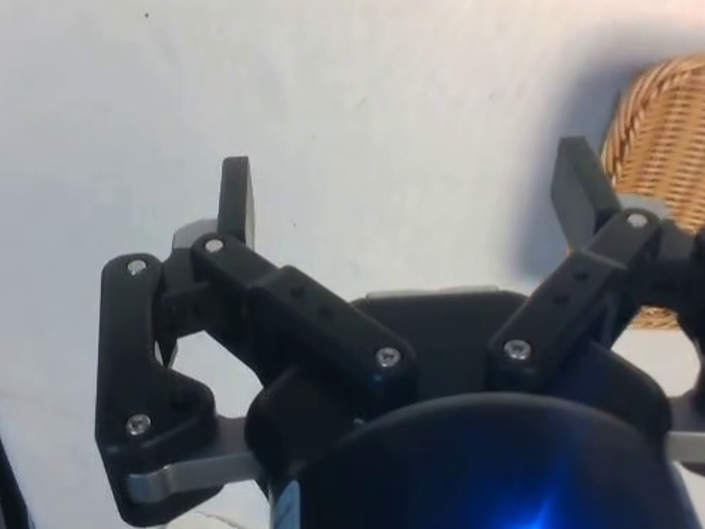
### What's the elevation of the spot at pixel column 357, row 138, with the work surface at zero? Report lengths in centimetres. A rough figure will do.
About 0 cm.

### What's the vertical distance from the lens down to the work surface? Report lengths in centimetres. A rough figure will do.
About 48 cm.

